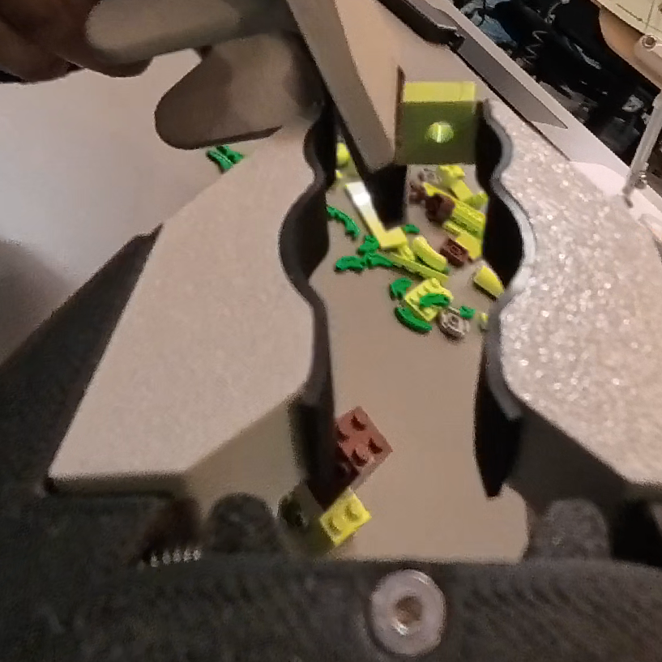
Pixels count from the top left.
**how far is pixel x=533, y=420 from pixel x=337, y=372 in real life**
about 189 mm

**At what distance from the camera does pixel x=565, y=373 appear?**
about 75 mm

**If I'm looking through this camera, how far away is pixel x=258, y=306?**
about 85 mm

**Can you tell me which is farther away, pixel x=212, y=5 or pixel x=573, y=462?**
pixel x=212, y=5

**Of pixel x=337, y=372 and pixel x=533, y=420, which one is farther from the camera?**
pixel x=337, y=372

